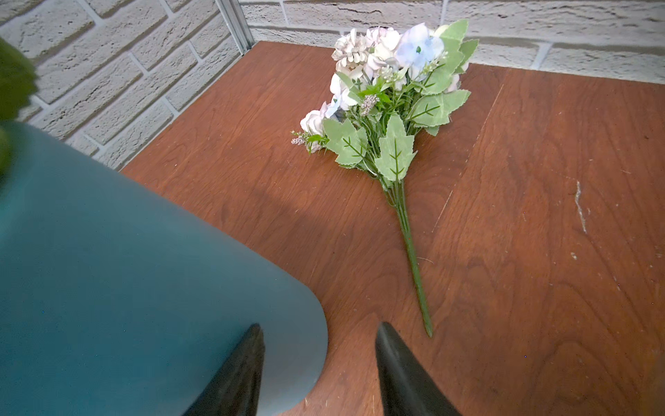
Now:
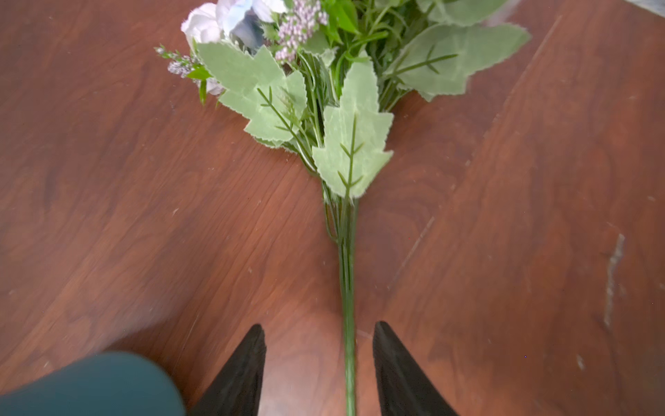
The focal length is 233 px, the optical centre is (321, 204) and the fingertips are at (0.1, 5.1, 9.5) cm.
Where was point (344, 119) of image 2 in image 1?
[389, 142]
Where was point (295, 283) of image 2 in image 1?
[373, 237]
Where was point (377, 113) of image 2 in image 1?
[405, 136]
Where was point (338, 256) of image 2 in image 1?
[397, 215]
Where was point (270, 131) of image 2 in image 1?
[349, 159]
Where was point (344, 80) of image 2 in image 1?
[387, 124]
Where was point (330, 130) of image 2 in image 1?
[383, 148]
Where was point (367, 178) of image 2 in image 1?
[406, 168]
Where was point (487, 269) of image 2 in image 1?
[493, 213]
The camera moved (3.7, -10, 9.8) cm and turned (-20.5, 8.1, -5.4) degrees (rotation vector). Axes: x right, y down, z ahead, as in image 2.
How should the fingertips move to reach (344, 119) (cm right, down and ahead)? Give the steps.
In image 1: (389, 142)
Lens distortion: small, but non-square pixels can throw off triangulation
Estimated depth ≈ 12.0 cm
Right of the camera ≈ 1.2 cm
Down from the camera ≈ -4.0 cm
Offset = (right, down, depth) - fingertips = (1.2, -4.0, 12.0) - (0.1, 5.1, 9.5) = (1.1, -9.1, 2.5) cm
Between the fingers? no
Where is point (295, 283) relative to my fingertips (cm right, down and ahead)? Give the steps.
In image 1: (373, 237)
Lens distortion: small
Without the rotation = (373, 237) rotated by (20.5, -8.1, 5.4) degrees = (340, 156)
Parallax in y = 156 - 283 = -127 px
Pixels from centre = 156 - 204 = -48 px
Depth = (focal length * move down - pixels from centre * move ahead) / parallax = (233 * (-10) - (-48) * 9.8) / (-127) = (-2330 - (-470.4)) / (-127) = -1859.6 / (-127) = 14.6 cm
Right of the camera ≈ -1.6 cm
Down from the camera ≈ 4.6 cm
Offset = (right, down, depth) - fingertips = (-1.6, 4.6, 14.6) - (0.1, 5.1, 9.5) = (-1.7, -0.5, 5.1) cm
Between the fingers? no
